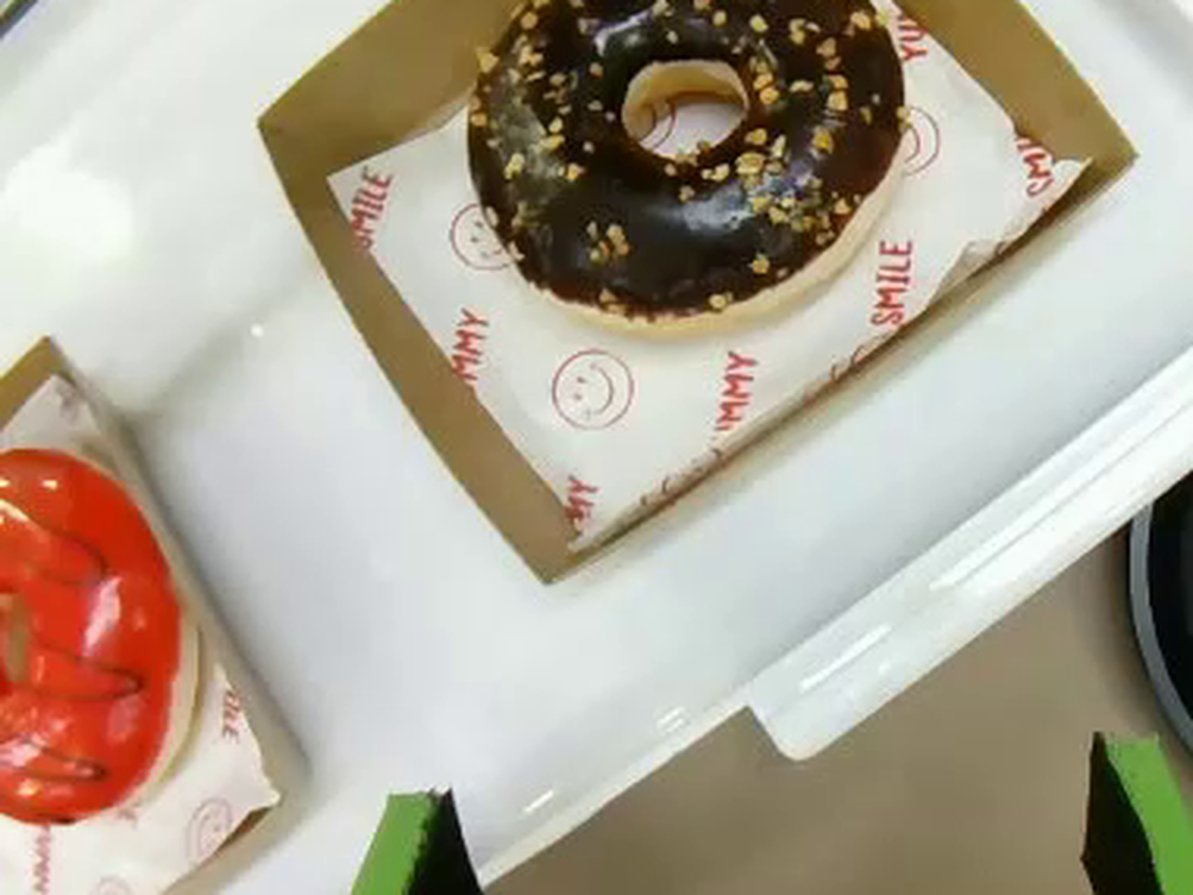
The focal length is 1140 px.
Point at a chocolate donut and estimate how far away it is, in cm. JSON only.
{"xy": [748, 14], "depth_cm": 22.4}
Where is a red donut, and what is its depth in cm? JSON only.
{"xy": [36, 595], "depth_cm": 23.5}
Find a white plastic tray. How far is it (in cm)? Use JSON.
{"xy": [80, 196], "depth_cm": 28.4}
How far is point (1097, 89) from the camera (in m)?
0.238
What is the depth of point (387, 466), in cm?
25.5
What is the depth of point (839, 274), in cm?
23.6
